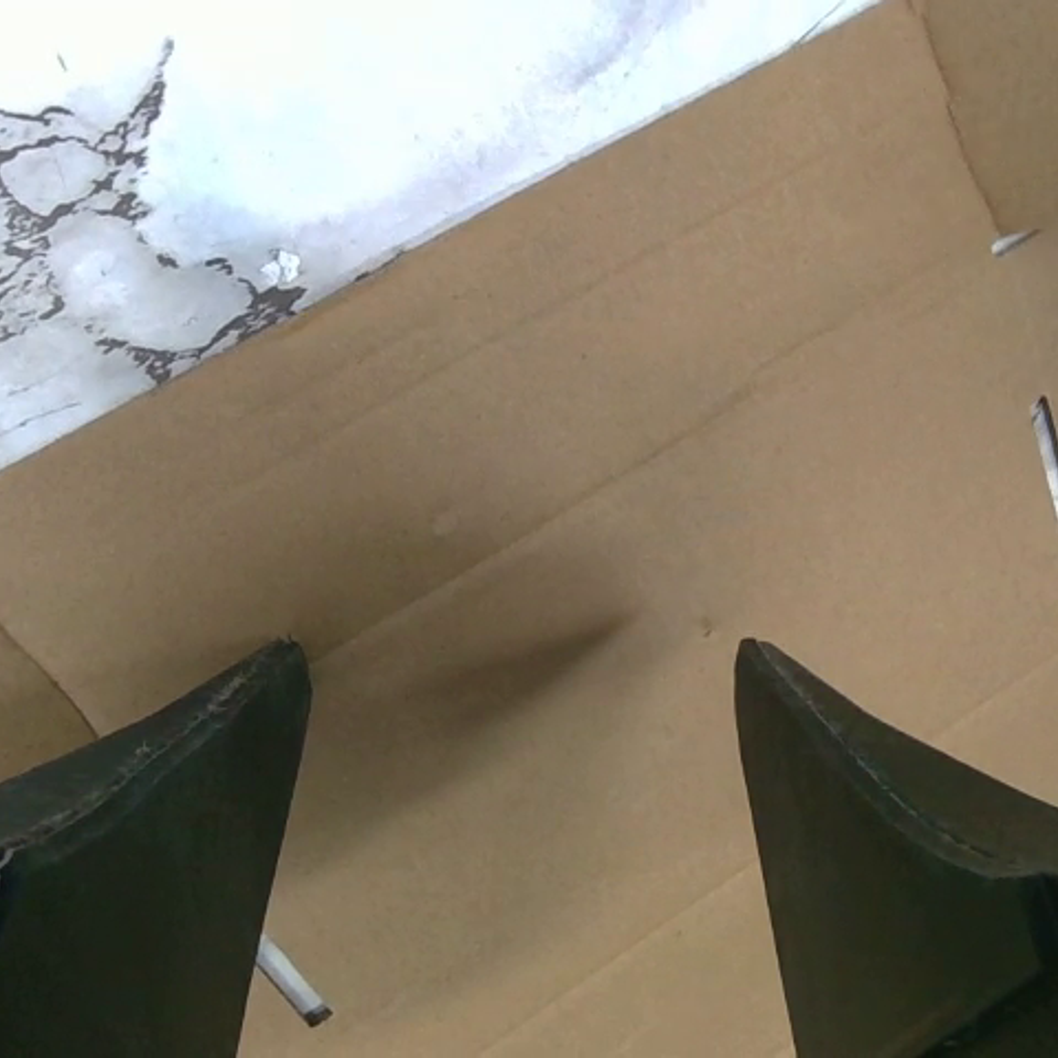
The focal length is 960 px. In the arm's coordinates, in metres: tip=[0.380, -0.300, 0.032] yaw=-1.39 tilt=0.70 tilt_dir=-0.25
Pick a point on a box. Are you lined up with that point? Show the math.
Box: pixel (635, 439)
Where the gripper would land if lowered straight down: (492, 631)
Offset right in the image ≈ 0.025 m
Offset up in the image ≈ 0.032 m
Image right, in the arm's axes = (cos(yaw), sin(yaw)) = (cos(-1.39), sin(-1.39)) = (0.180, -0.984)
Image up, in the arm's axes = (-sin(yaw), cos(yaw)) = (0.984, 0.180)
Move = offset right × image right + offset up × image up = 0.025 × (0.180, -0.984) + 0.032 × (0.984, 0.180) = (0.036, -0.019) m
New position = tip + move = (0.380, -0.300) + (0.036, -0.019) = (0.416, -0.319) m
Length of the move = √(0.036² + (-0.019)²) = 0.041 m
Lined up (within 0.02 m)? 0.041 ≥ 0.02, so no
